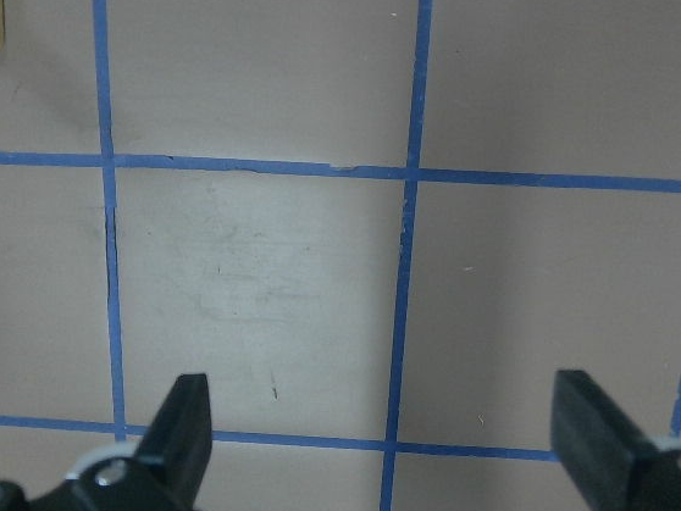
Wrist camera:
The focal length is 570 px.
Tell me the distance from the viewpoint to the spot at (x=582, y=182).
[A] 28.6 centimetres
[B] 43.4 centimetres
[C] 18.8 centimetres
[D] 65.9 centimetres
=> B
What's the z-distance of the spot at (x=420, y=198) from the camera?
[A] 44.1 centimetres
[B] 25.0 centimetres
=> A
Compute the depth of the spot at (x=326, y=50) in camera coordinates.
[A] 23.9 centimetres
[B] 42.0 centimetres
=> B
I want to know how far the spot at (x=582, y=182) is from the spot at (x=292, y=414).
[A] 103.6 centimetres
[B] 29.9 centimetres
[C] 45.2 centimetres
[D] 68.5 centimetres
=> B
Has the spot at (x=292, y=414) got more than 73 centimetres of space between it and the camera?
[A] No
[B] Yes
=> A
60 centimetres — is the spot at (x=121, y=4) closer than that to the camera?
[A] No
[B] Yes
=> B
